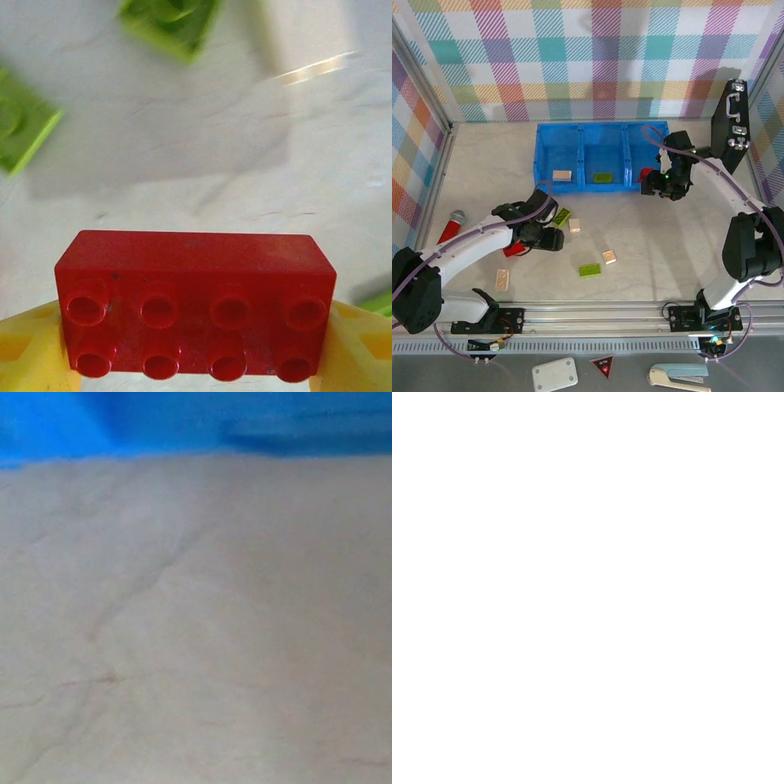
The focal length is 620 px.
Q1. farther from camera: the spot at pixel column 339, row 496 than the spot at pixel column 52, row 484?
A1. no

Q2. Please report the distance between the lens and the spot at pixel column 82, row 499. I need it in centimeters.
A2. 22.5 cm

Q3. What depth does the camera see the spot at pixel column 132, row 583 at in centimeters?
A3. 22.2 cm

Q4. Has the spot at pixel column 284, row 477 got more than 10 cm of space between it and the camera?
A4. yes

